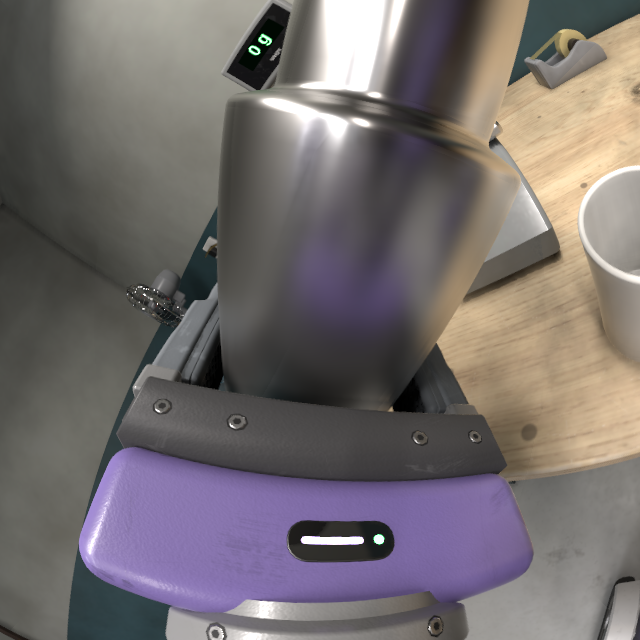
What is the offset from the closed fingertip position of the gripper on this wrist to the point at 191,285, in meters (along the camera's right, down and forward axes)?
(-0.592, -0.156, 1.083)

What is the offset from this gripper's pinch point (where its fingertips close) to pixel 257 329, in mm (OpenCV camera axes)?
(-11, 6, -88)

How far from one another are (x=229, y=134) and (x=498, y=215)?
54 millimetres

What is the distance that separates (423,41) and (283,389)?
0.272 feet

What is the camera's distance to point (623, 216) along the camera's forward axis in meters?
0.097

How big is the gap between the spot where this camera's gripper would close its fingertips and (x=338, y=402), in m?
0.083

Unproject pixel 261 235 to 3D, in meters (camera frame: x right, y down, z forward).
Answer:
(-0.011, -0.015, 0.050)

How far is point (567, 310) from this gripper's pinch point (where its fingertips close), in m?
0.199

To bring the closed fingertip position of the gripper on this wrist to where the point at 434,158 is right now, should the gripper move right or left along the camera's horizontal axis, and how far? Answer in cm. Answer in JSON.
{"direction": "right", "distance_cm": 2.0}

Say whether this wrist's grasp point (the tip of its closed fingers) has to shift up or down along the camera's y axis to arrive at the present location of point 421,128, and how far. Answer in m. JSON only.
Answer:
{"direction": "up", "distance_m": 0.023}

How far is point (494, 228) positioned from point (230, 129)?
0.055 metres

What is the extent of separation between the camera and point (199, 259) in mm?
1068

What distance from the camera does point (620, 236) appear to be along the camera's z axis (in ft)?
0.351

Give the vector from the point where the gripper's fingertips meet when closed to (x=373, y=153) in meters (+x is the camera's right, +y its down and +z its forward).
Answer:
(0.011, -0.019, -0.118)

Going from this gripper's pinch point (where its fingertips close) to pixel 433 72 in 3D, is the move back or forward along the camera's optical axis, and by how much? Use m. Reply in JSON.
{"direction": "back", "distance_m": 0.121}

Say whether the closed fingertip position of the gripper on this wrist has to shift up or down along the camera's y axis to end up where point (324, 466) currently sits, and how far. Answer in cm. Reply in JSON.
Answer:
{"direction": "down", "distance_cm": 3.4}

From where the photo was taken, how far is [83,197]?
2.824 feet

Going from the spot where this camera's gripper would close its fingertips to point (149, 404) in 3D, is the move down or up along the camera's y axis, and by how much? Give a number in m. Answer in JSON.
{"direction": "down", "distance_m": 0.023}

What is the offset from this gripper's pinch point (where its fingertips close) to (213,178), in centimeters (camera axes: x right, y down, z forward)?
(-31.2, -41.5, 58.9)

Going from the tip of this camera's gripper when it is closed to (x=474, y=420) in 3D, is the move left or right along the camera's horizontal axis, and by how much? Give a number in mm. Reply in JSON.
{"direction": "right", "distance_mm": 48}
